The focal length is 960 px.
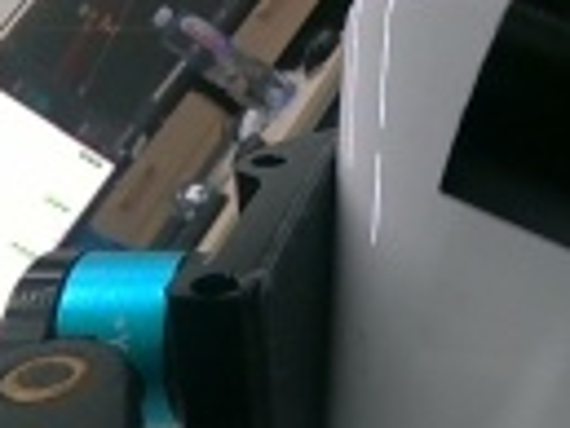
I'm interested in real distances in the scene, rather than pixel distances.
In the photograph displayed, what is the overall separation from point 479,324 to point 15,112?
1765 millimetres

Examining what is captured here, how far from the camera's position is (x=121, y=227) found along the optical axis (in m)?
2.58

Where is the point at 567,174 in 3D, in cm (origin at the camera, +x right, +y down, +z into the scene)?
(2.3, -0.3, 7.4)

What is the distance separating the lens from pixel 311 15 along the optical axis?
2.69 m

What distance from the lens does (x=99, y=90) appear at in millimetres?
1850

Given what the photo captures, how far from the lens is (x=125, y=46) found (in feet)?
6.12

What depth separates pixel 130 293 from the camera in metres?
0.08

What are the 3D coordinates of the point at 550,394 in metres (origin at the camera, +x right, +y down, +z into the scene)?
(0.023, 0.016, 0.080)

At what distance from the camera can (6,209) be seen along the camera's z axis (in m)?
1.76

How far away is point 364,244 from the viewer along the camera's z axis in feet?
0.28

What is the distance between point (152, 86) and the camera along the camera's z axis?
1.87m

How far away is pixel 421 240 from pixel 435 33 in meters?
0.02

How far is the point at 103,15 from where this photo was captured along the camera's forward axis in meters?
1.86

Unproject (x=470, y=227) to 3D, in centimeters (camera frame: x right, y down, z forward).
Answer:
(1.7, 0.1, 8.4)
